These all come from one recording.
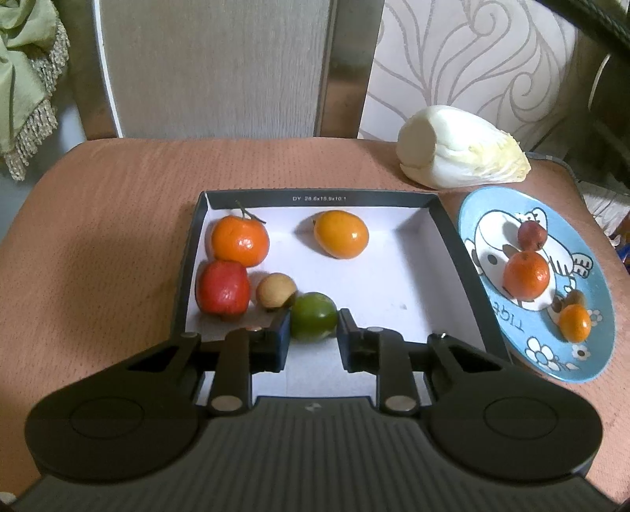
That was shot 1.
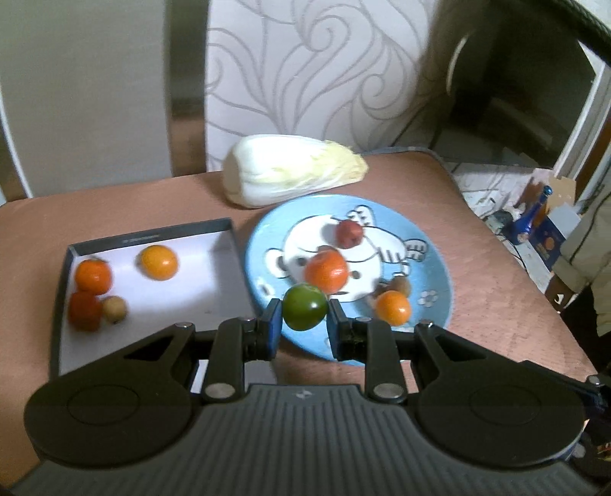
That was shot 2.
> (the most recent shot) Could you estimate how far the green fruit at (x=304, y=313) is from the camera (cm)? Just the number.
13.8
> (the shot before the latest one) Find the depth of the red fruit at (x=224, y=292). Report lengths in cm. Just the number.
15.1
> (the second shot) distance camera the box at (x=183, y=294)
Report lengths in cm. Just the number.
23.4
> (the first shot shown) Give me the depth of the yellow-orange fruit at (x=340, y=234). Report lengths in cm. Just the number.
18.9
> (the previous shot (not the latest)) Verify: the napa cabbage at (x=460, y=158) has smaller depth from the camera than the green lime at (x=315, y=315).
No
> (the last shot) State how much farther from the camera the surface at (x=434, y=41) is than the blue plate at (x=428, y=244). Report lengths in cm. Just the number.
13.2
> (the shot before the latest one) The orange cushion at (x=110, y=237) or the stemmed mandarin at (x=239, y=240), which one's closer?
stemmed mandarin
